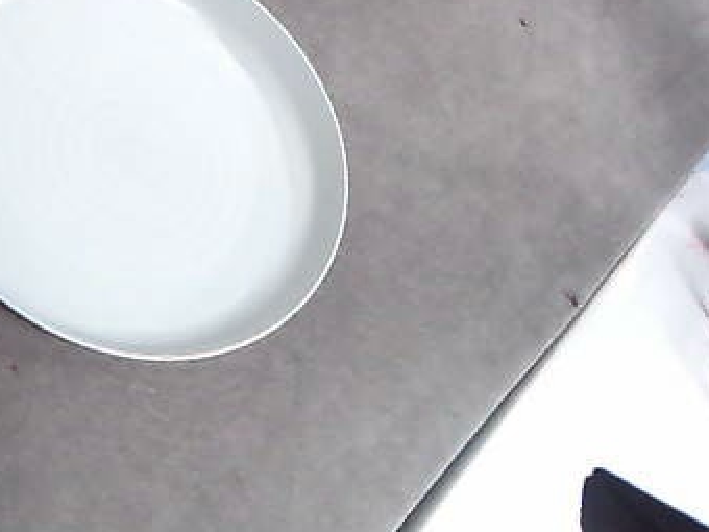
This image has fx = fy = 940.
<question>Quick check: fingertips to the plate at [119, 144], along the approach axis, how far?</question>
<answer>around 0.277 m</answer>
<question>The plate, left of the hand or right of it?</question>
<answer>left</answer>
